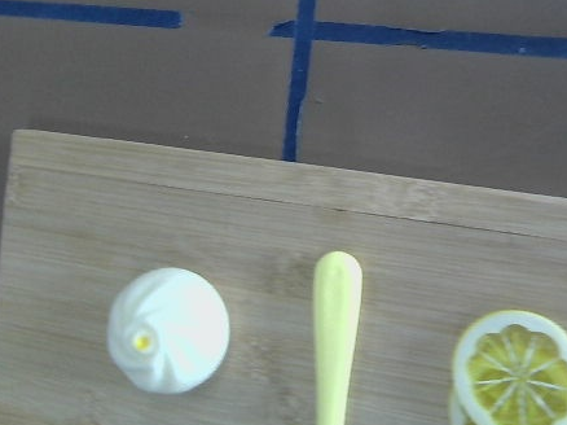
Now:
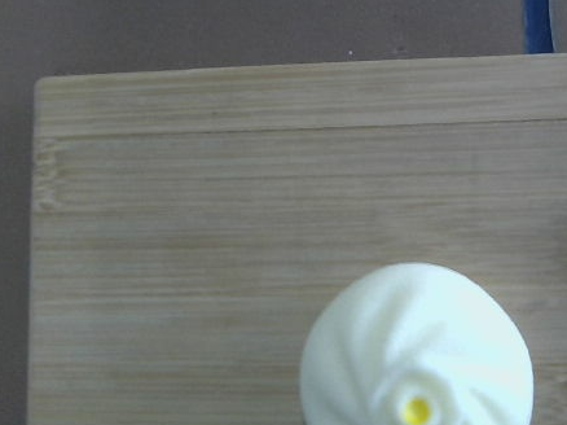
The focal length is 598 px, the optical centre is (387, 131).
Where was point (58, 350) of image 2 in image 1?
[10, 280]
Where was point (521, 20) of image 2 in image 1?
[281, 133]
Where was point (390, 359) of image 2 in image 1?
[136, 315]
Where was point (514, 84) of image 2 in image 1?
[255, 177]
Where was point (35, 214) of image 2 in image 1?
[6, 205]
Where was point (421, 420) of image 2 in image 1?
[143, 346]
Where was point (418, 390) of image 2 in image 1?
[145, 332]
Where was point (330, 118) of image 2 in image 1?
[157, 179]
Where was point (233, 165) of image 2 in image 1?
[105, 196]
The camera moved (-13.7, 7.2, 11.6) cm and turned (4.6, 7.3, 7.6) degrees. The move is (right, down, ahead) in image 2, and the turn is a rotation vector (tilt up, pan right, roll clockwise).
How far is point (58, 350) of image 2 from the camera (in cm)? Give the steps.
In image 1: (10, 280)
Lens distortion: small
With the camera's turn undone = (10, 280) rotated by (-4.6, -7.3, -7.6) degrees = (-89, 410)
Shift in x = -89 - 58 = -147 px
Pixels from centre = -89 - 387 = -476 px
Depth = (focal length · move right - pixels from centre · move ahead) / shift = (598 · (-13.7) - (-476) · 11.6) / (-147) = (-8192.6 - (-5521.6)) / (-147) = -2671 / (-147) = 18.2 cm
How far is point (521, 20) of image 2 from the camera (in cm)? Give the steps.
In image 1: (281, 133)
Lens distortion: small
With the camera's turn undone = (281, 133) rotated by (-4.6, -7.3, -7.6) degrees = (204, 202)
Shift in x = 204 - 521 = -317 px
Pixels from centre = 204 - 387 = -183 px
Depth = (focal length · move right - pixels from centre · move ahead) / shift = (598 · (-13.7) - (-183) · 11.6) / (-317) = (-8192.6 - (-2122.8)) / (-317) = -6069.8 / (-317) = 19.1 cm
